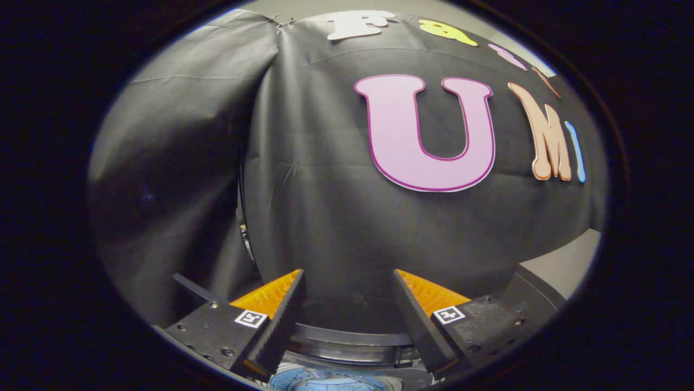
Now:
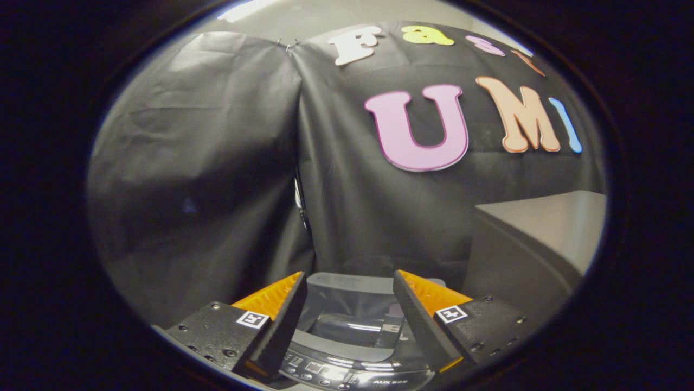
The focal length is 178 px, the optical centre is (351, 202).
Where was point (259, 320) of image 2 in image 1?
on the gripper
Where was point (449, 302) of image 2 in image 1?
on the gripper
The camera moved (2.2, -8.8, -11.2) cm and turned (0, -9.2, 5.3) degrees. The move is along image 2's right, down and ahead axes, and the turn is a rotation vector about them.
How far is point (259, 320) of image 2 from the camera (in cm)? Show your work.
Match in image 1: it moves with the camera, so can't triangulate
Depth ~ 6.2 cm
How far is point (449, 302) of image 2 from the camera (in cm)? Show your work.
Match in image 1: it moves with the camera, so can't triangulate
Depth ~ 8.2 cm
